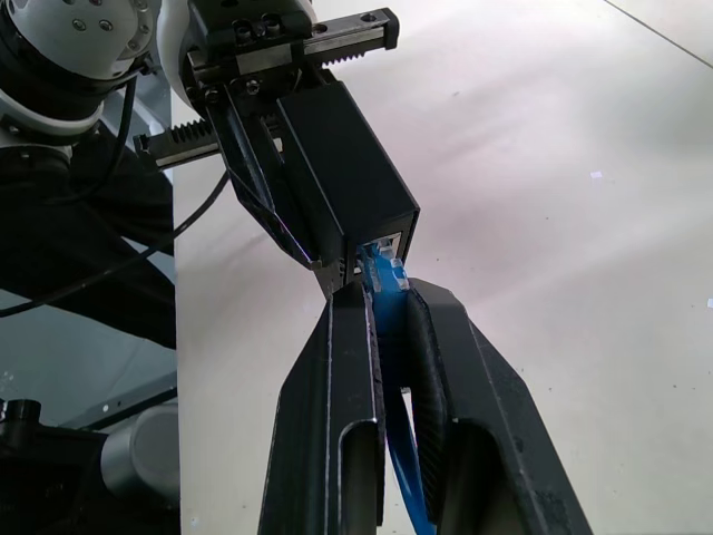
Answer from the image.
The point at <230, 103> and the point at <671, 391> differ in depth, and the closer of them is the point at <230, 103>.
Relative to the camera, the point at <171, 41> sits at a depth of 14cm.
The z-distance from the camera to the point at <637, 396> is 19cm.
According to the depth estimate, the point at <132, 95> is 24cm from the camera.
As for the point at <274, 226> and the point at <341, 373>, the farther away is the point at <274, 226>.
